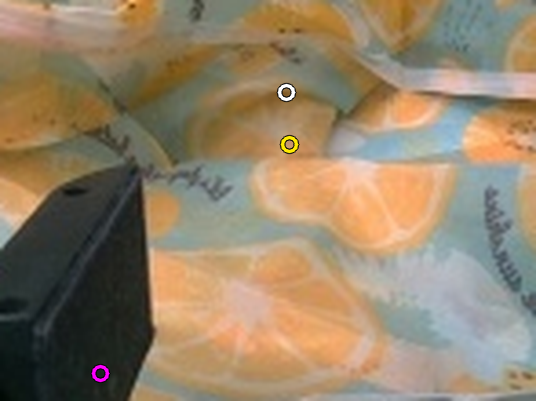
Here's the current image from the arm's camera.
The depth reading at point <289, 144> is 0.232 m.
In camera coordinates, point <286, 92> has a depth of 0.231 m.
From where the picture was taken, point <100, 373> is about 0.084 m away.
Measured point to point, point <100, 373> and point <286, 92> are 0.157 m apart.
